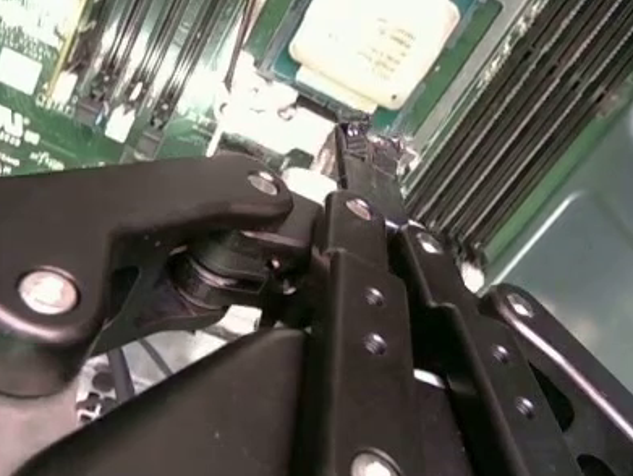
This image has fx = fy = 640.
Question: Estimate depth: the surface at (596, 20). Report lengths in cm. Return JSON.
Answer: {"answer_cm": 19.8}

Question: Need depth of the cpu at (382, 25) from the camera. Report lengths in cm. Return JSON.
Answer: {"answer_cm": 19.2}

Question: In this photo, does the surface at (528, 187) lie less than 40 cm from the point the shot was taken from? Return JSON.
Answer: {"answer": true}

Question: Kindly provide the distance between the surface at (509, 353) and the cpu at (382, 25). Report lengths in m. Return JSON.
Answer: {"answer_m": 0.123}

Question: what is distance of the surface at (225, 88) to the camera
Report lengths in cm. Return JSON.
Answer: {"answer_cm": 20.7}

